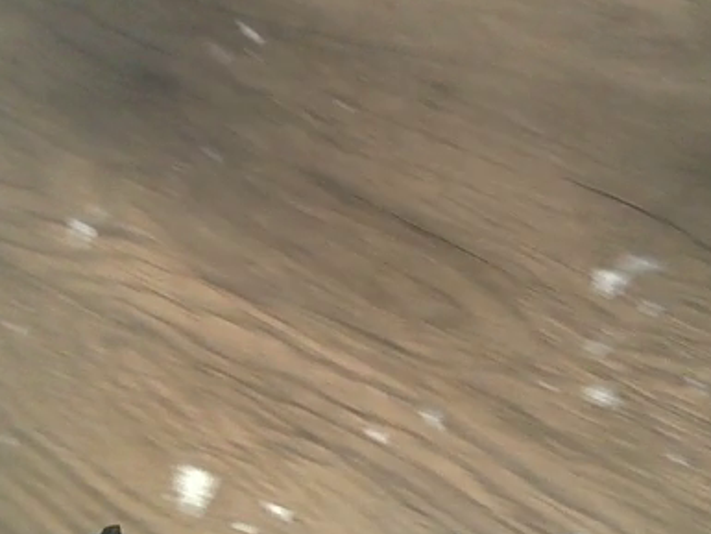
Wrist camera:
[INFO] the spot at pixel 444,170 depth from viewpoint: 31.4 cm
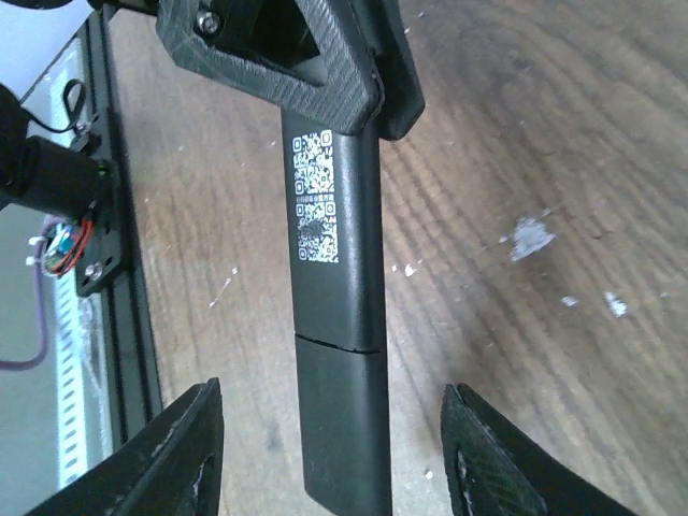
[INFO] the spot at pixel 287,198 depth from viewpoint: 14.4 cm
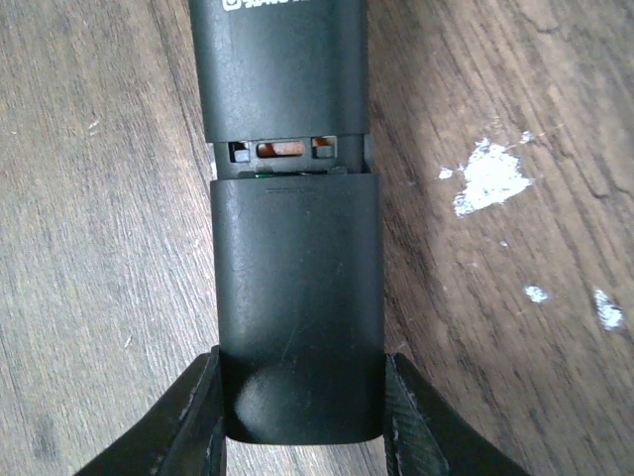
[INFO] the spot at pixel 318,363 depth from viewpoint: 8.6 cm
